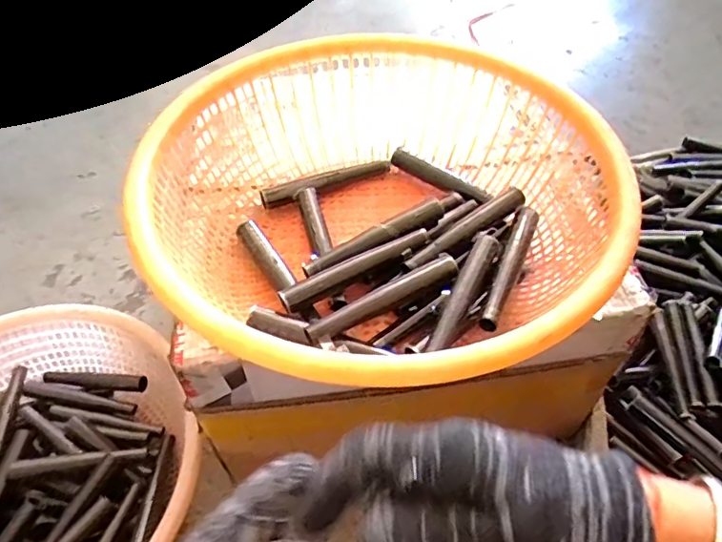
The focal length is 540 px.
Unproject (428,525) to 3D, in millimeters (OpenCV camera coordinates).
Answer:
(27, 101, 217)

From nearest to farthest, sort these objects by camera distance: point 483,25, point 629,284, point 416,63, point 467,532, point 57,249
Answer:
point 467,532 → point 629,284 → point 416,63 → point 57,249 → point 483,25

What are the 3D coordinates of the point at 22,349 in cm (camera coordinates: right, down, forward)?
(-45.4, 10.5, 73.0)

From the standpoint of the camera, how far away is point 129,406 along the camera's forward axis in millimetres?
720

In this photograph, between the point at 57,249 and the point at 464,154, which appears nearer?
the point at 464,154

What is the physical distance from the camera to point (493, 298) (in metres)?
0.45

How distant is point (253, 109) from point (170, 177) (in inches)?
5.32

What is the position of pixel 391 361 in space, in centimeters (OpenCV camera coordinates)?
(1.9, 5.7, 34.3)

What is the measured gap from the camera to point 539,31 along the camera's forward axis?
1.28m

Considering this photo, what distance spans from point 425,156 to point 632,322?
0.911ft

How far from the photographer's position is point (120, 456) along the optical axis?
2.117 feet

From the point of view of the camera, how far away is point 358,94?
2.010ft

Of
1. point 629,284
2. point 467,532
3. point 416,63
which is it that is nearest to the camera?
point 467,532

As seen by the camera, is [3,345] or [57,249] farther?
[57,249]

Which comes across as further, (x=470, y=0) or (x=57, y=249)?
(x=470, y=0)

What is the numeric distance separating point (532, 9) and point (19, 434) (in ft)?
4.34

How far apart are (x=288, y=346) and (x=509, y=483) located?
6.67 inches

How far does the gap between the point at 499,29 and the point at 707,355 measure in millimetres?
959

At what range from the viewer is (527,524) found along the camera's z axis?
207 mm

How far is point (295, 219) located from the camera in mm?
580

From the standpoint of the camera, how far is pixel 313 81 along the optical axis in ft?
1.93

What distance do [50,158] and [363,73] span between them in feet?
2.62

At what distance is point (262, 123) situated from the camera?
58.2 cm
